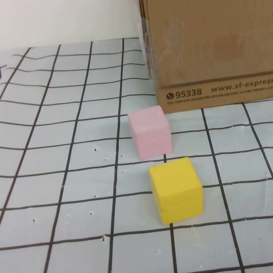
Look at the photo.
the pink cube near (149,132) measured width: 3.7 centimetres
